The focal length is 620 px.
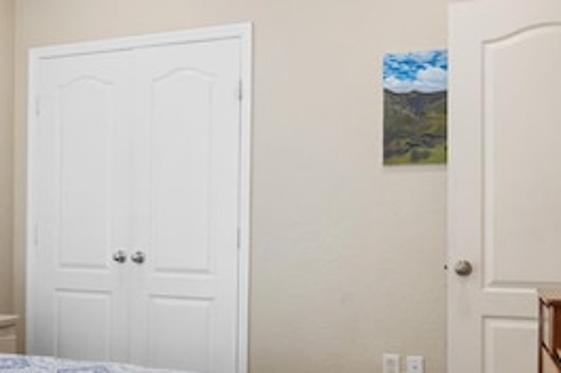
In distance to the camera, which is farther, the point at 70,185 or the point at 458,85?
the point at 70,185

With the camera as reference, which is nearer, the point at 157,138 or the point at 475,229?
the point at 475,229

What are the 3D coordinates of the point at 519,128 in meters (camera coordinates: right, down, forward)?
(1.01, -0.24, 2.82)

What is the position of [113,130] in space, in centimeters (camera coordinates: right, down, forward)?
(-97, -32, 348)

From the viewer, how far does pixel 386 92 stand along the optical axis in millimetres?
3075

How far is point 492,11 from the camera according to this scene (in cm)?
287

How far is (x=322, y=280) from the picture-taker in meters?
3.12

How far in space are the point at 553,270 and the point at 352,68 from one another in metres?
1.28

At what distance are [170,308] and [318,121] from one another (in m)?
1.28

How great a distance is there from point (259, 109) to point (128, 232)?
1.01 m

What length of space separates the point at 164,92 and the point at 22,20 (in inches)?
44.1

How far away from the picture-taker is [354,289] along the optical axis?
307 cm

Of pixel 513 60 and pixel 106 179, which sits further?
pixel 106 179

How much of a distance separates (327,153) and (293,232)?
430 millimetres

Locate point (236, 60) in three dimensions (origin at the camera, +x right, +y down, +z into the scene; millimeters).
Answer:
(-251, -662, 3296)

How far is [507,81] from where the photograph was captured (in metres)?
2.85

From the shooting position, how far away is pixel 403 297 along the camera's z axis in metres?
3.00

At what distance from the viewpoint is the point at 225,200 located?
3.28m

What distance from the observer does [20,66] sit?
145 inches

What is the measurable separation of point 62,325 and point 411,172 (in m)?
2.16

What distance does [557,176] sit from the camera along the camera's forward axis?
2.77m
